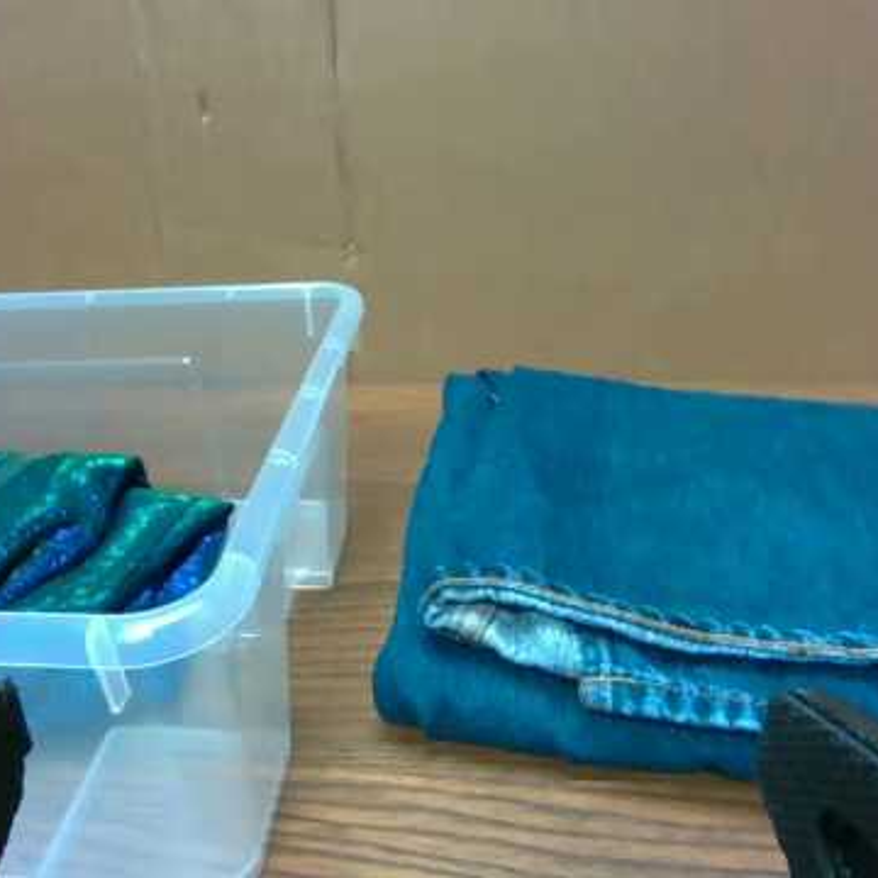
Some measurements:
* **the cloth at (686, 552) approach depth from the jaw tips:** 22 cm
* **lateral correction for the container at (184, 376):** left
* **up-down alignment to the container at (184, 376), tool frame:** down: 8 cm
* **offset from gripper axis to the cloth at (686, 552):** right: 13 cm; down: 12 cm
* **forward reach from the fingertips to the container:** 35 cm
